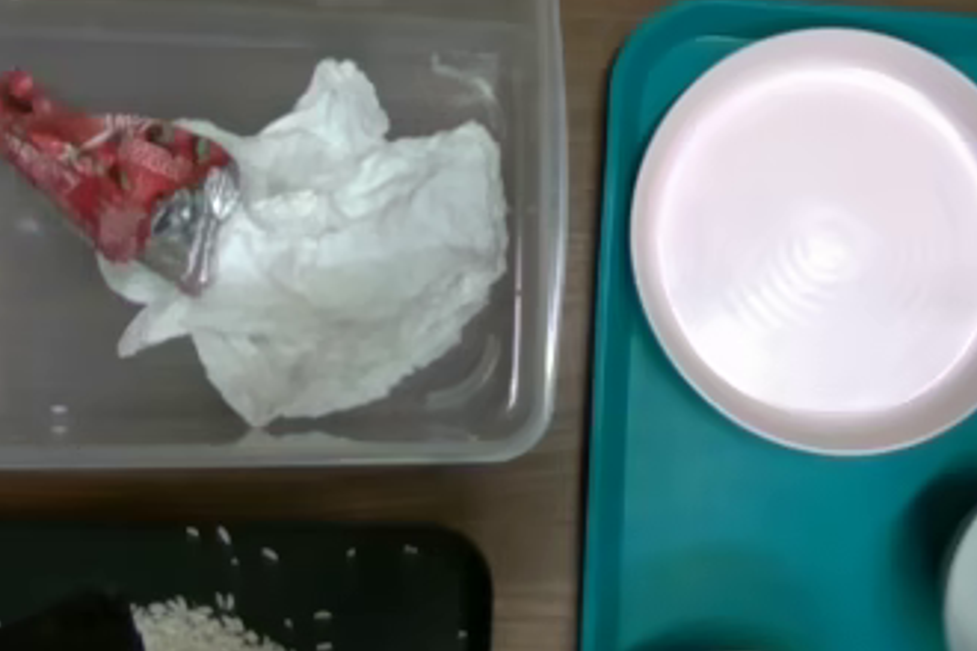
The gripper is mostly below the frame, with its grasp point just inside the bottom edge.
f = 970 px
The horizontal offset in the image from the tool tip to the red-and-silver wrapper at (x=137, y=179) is 0.17 m to the left.
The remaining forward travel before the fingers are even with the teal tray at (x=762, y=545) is 0.26 m.
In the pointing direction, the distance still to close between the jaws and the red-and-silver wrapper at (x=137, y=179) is 0.27 m.
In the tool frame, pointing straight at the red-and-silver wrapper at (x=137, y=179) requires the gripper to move down.
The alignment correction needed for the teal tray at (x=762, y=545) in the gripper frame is 0.07 m to the right and 0.21 m down.
